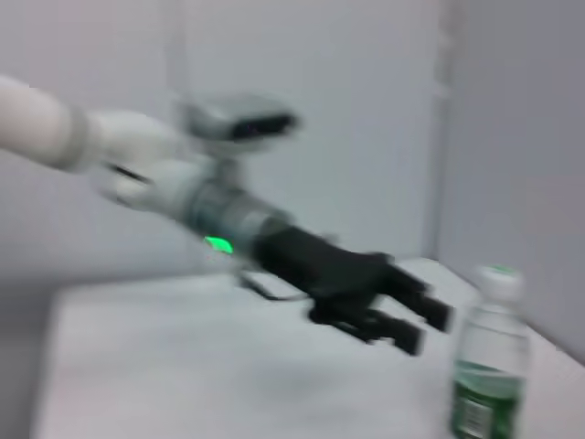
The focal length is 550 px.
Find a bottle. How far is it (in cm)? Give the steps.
Pixel: (492, 357)
Edges: (457, 350), (528, 357)
Size in the image = sqrt((528 - 457)**2 + (357 - 350)**2) = 71 px
Actual size ~ 5.7 cm
Depth = focal length * actual size / size in the image = 550 * 5.7 / 71 = 44.2 cm
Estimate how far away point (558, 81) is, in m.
0.652
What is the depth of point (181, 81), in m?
0.749
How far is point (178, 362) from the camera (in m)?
0.628
